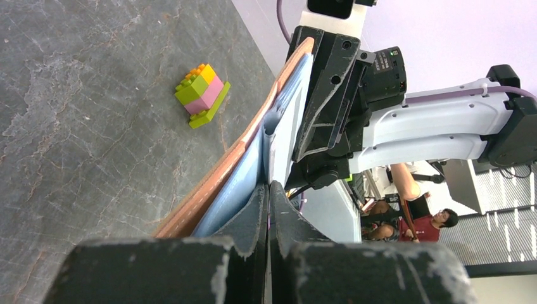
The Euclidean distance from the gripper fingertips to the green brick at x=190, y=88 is 9 inches.
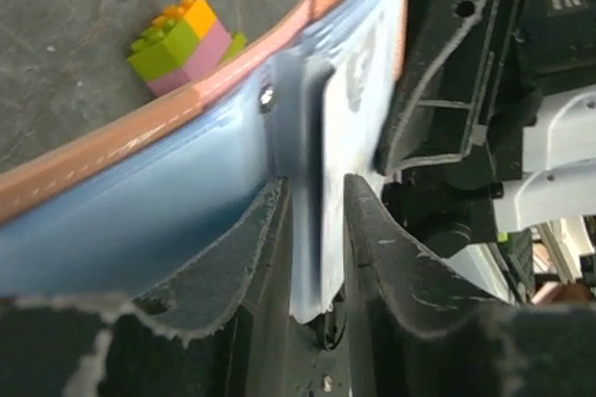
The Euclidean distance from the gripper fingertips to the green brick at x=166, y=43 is 9 inches.
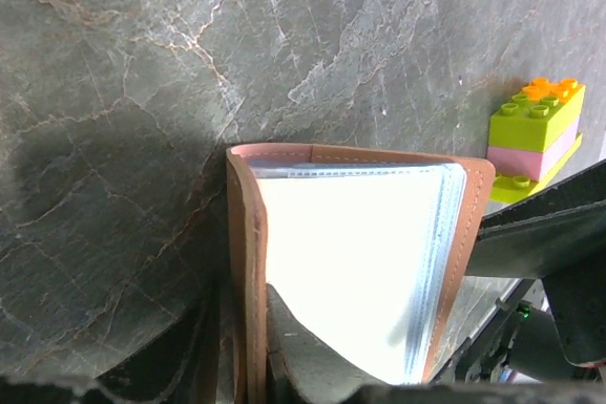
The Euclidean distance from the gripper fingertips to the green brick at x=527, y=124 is 9 inches.
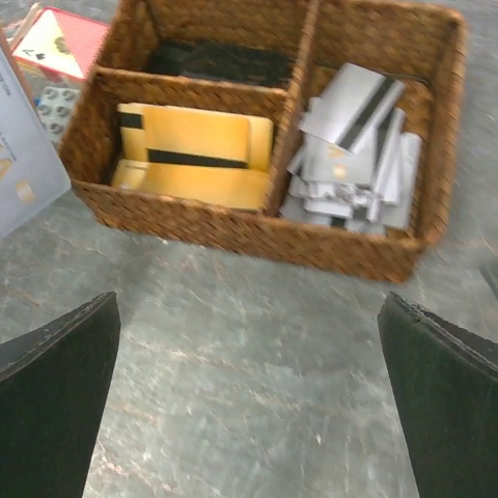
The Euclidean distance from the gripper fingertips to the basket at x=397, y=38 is 12 inches.
